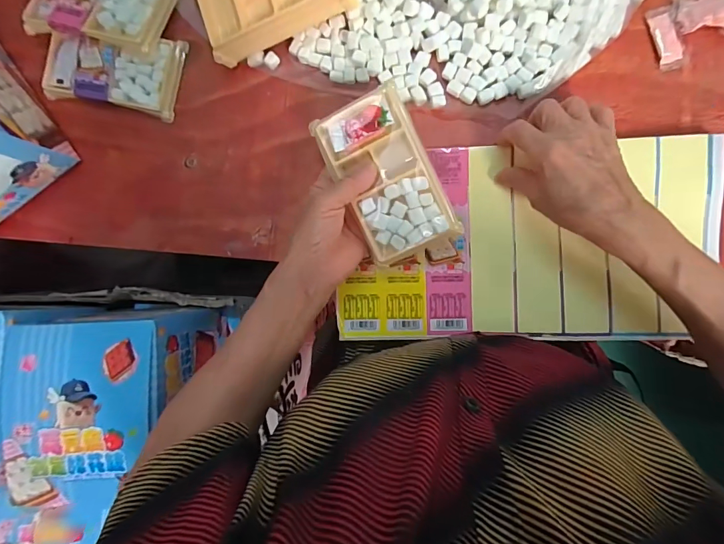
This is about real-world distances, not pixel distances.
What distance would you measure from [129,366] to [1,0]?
1.371 ft

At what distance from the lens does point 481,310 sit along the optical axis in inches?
14.33

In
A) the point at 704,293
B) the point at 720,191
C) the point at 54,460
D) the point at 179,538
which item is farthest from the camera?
the point at 54,460

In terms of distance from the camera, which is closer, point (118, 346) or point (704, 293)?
point (704, 293)

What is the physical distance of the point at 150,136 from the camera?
1.332ft

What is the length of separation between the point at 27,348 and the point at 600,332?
0.517m

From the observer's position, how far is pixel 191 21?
0.394 meters

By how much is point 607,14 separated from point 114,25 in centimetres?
44.7

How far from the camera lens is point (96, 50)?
0.394 m

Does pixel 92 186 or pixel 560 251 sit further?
pixel 92 186

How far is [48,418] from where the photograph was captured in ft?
1.253

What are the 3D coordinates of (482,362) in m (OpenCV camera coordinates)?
(0.092, 0.067, 0.300)

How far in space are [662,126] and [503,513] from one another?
341 millimetres

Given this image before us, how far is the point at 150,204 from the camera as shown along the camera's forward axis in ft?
1.334

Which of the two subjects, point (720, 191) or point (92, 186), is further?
point (92, 186)

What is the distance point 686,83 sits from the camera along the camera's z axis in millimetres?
327

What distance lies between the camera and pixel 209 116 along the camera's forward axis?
1.313 feet

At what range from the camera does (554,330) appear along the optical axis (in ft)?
1.148

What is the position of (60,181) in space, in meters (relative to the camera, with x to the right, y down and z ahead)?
(-0.298, -0.091, 0.414)

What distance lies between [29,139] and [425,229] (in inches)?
13.77

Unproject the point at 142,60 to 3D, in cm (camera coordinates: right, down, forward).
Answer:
(-21.1, -20.5, 39.1)

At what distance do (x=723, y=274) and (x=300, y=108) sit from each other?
36.3 cm

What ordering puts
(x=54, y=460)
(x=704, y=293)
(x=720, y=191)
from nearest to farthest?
(x=704, y=293) → (x=720, y=191) → (x=54, y=460)
